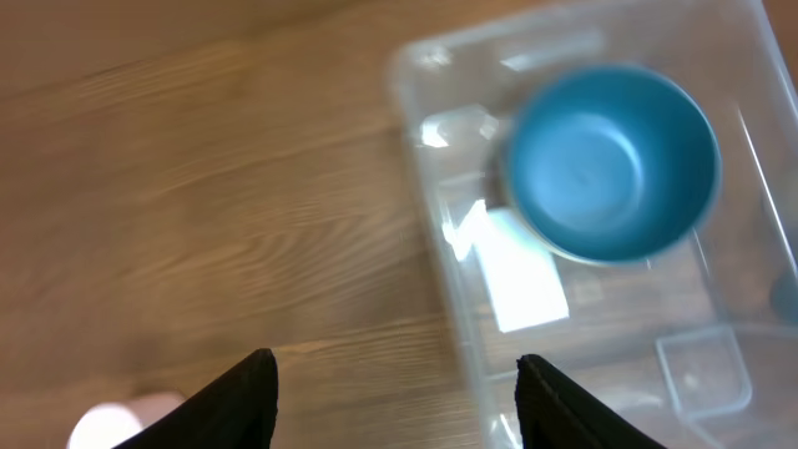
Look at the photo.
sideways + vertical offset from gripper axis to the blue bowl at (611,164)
Right by 20.9 cm and down by 4.8 cm
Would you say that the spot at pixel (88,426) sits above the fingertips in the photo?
No
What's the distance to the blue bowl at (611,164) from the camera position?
Roughly 40.0 cm
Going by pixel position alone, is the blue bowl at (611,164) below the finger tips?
No
